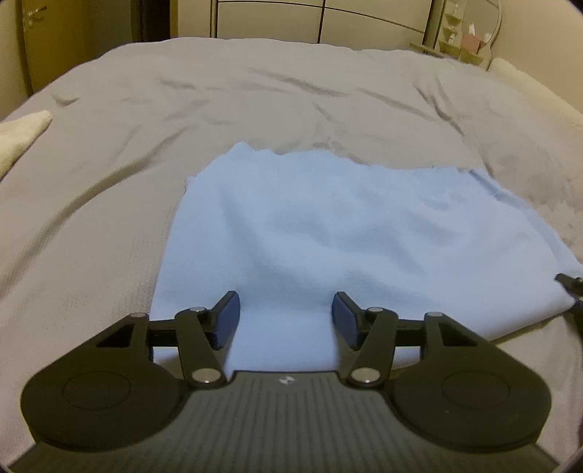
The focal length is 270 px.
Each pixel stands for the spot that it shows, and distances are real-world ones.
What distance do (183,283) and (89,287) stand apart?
0.079m

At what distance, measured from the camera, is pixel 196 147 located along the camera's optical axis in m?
0.299

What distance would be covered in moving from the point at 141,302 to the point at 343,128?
360mm

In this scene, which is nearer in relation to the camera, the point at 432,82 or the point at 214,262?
the point at 214,262

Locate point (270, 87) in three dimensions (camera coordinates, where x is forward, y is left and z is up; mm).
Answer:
(456, 35, 291)

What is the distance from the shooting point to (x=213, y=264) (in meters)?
0.161

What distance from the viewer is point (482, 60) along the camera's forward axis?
1133mm

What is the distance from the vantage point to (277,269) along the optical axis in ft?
0.505

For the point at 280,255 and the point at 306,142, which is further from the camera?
the point at 306,142

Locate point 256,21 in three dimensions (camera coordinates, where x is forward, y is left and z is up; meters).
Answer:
(1.447, 0.228, 1.547)

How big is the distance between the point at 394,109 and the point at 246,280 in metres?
0.485

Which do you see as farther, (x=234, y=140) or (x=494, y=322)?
(x=234, y=140)

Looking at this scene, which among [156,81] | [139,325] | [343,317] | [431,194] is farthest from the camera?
[156,81]

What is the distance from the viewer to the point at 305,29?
1.529 meters

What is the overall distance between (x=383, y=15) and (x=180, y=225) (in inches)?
87.98

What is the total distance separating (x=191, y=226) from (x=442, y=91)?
0.717 metres

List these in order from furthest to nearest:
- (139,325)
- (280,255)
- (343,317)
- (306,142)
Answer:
1. (306,142)
2. (280,255)
3. (343,317)
4. (139,325)

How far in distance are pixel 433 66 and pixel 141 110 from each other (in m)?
0.952

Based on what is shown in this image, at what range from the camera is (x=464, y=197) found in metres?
0.283

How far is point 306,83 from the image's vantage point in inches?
19.07

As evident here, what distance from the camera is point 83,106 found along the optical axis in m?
0.358

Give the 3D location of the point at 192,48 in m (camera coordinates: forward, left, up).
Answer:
(0.671, 0.309, 0.618)

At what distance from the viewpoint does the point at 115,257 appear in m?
0.175
